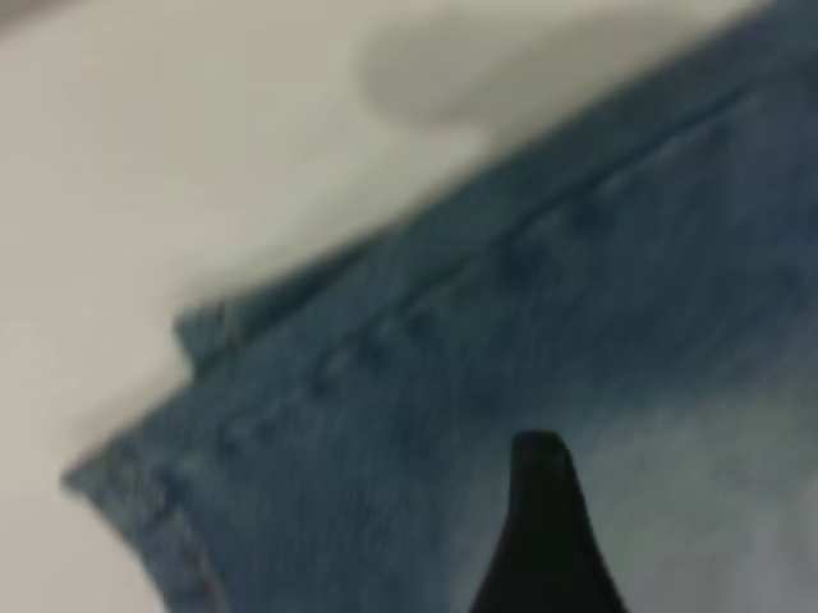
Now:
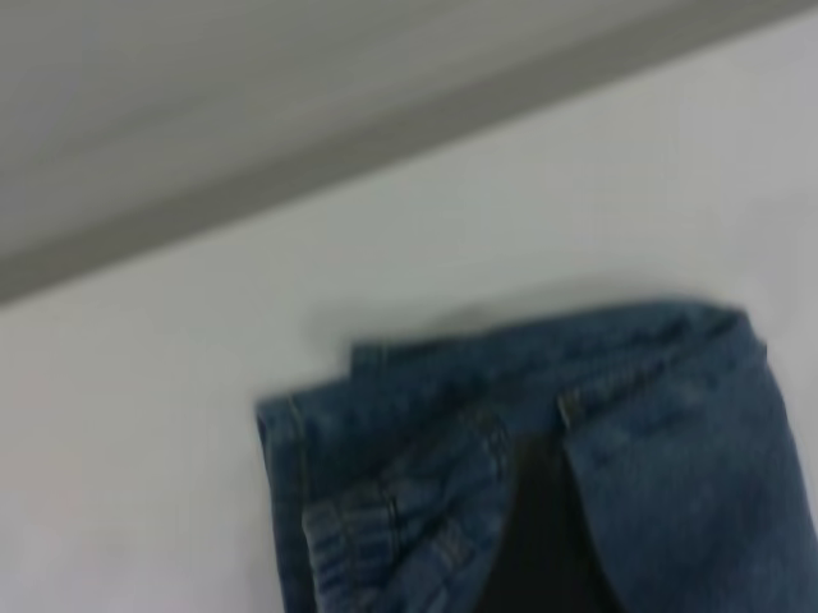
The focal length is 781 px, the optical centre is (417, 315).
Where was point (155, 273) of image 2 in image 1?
out of view
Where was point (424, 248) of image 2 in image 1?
[411, 19]
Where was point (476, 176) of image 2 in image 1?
out of view
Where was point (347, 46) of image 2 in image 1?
out of view
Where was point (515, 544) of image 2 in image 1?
on the gripper
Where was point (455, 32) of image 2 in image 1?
out of view
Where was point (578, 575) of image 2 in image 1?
on the gripper
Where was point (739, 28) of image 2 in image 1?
out of view
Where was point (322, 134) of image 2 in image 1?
out of view
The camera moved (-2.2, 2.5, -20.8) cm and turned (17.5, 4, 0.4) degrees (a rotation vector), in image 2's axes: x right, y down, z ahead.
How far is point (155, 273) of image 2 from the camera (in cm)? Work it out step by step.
Match in image 1: out of view, so can't triangulate
Depth by eye ≈ 43.2 cm
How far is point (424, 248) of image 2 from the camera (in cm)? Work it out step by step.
Match in image 1: (411, 19)
Lens distortion: small
With the camera's turn undone = (411, 19) rotated by (-17.5, -4, -0.4) degrees = (357, 270)
Parallax in x = 357 - 424 = -67 px
Pixels from centre = 357 - 417 = -60 px
Depth = (focal length * move right - pixels from centre * move ahead) / parallax = (781 * (-2.2) - (-60) * (-20.8)) / (-67) = (-1718.2 - 1248) / (-67) = -2966.2 / (-67) = 44.3 cm
